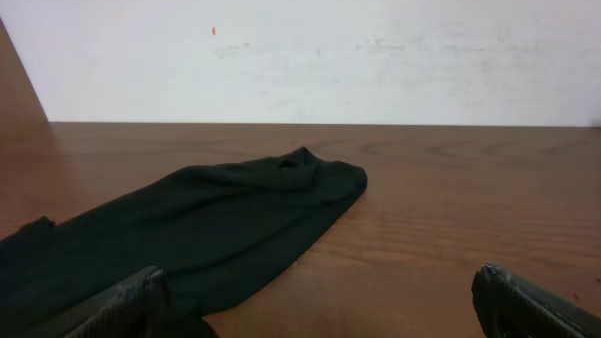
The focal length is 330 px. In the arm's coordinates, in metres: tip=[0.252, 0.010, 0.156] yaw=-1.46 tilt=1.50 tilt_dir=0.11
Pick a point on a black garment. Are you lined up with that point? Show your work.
Black garment: at (225, 221)
Going straight down, the gripper lands: below the picture
Gap right in the picture ≈ -0.102 m
Gap up in the picture ≈ 0.214 m
Picture right, in the arm's axes = (cos(yaw), sin(yaw)) = (cos(-1.46), sin(-1.46)) = (0.111, -0.994)
Picture up, in the arm's axes = (-sin(yaw), cos(yaw)) = (0.994, 0.111)
Move = gap right × picture right + gap up × picture up = -0.102 × (0.111, -0.994) + 0.214 × (0.994, 0.111) = (0.201, 0.125) m
Goal = tip + move = (0.252, 0.010) + (0.201, 0.125) = (0.453, 0.135) m
Distance to move = √(0.201² + 0.125²) = 0.237 m
Lined up (within 0.02 m)? 0.237 ≥ 0.02, so no
